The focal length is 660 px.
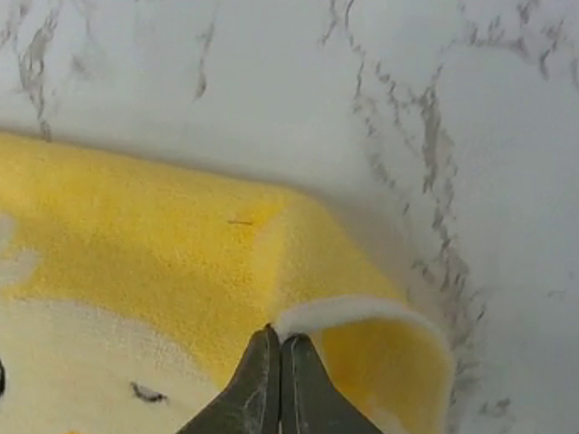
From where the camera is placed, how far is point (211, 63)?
8.24 inches

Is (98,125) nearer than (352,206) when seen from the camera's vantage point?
No

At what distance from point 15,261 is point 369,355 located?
12.4 centimetres

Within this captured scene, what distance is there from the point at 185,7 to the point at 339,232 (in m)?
0.09

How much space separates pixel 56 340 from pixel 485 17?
6.35 inches

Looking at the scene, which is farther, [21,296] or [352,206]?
[21,296]

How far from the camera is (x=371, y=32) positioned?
18.7cm

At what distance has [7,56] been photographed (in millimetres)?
247

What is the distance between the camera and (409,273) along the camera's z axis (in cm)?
17.8

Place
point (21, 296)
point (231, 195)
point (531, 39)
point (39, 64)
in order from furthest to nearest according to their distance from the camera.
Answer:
1. point (39, 64)
2. point (21, 296)
3. point (231, 195)
4. point (531, 39)

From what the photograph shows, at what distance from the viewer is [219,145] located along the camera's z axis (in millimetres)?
206

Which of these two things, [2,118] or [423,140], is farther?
[2,118]

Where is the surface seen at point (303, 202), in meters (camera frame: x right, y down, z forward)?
(0.004, -0.004, 0.182)

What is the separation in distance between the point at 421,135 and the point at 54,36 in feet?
0.46

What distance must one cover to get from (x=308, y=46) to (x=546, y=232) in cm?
8.5

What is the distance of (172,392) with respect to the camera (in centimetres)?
19.6

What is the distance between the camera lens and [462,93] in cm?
17.5

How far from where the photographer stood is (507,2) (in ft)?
0.56

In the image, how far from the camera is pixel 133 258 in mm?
201

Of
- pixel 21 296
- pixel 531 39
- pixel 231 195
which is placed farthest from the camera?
pixel 21 296

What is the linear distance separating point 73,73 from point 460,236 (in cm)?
14.6

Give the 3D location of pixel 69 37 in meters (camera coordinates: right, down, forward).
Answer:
(-0.077, -0.063, 0.235)

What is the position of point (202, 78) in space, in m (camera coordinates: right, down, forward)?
(-0.027, -0.043, 0.210)
